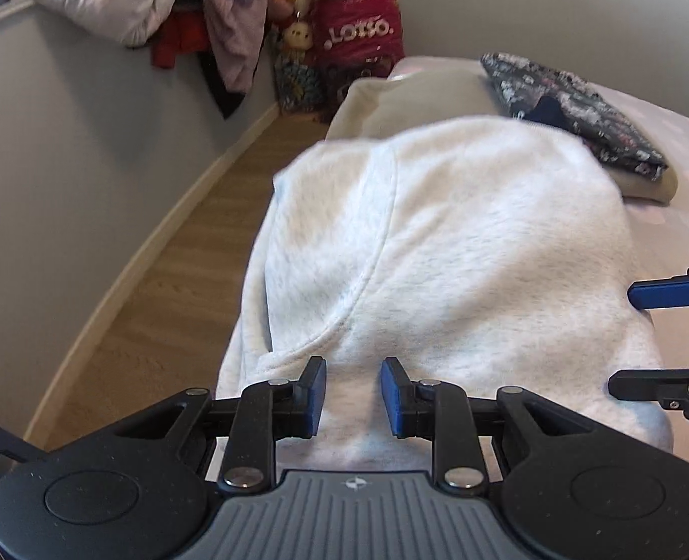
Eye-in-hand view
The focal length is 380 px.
The camera is separated from the spot at pixel x=202, y=220 by 1.21 meters.
Depth-wise, of the spot at pixel x=134, y=2 and the spot at pixel x=159, y=55, the nearer is the spot at pixel x=134, y=2.
The distance between the camera and the spot at pixel x=329, y=9 comes out to 1.26 meters.
In this image, the depth of the spot at pixel x=429, y=279 is roughly 0.16 meters.
The spot at pixel x=178, y=413 sits 0.08 meters from the camera.
